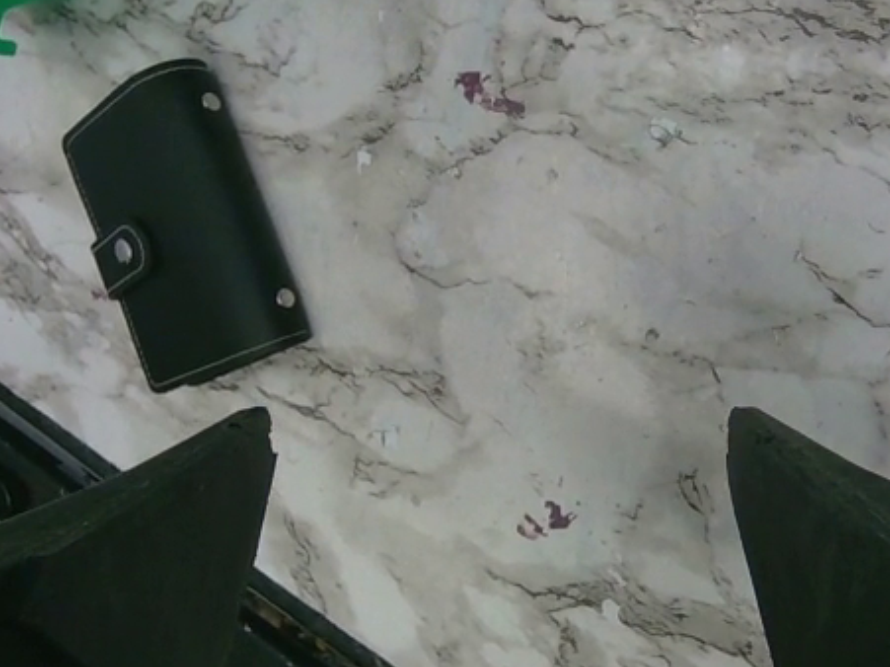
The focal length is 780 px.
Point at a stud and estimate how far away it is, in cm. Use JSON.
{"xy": [123, 251], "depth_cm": 27.7}
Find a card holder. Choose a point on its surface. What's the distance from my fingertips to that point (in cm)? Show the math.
Where the fingertips would meet: at (496, 427), depth: about 14.9 cm
Card holder: at (188, 227), depth: about 26.7 cm
Ahead = object depth - fingertip depth = 26.7 - 14.9 = 11.8 cm
Right of the fingertips: about -11.2 cm
Down from the fingertips: about -5.3 cm
Total distance = sqrt(ahead^2 + right^2 + down^2) = sqrt(11.8^2 + (-11.2)^2 + (-5.3)^2) = 17.1 cm
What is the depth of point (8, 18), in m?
0.32
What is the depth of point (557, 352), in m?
0.23
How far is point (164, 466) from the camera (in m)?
0.11
